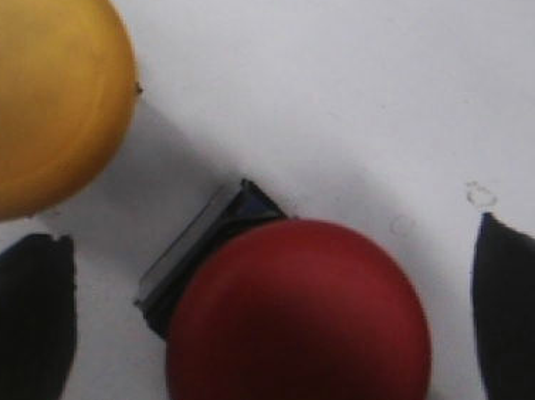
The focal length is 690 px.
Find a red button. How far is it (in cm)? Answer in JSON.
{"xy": [300, 346], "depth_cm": 9.7}
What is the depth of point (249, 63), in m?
0.175
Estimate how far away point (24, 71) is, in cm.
9.2
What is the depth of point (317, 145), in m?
0.177
